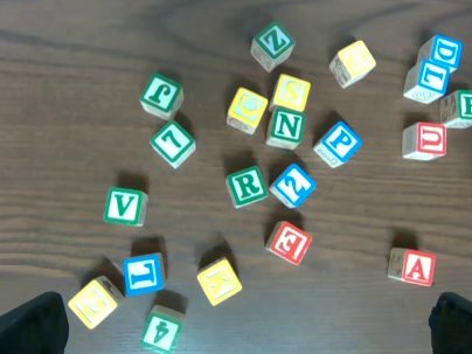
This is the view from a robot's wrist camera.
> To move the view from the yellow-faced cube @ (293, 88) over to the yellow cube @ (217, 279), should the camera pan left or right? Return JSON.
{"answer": "left"}
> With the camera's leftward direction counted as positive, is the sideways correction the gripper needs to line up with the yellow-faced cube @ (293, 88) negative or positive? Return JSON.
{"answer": "negative"}
